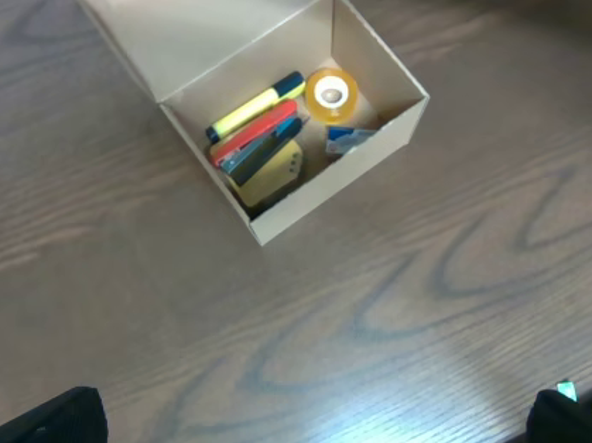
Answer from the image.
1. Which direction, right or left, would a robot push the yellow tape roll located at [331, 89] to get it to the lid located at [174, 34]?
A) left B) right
A
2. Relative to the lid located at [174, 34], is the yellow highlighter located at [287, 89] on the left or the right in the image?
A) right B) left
A
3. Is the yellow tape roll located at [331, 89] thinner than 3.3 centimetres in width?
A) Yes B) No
B
